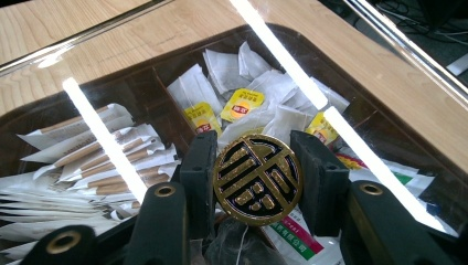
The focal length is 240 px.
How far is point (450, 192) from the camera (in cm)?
15.9
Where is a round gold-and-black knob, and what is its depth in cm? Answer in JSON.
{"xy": [256, 180], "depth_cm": 8.0}
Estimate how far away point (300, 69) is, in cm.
21.6
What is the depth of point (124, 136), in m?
0.173
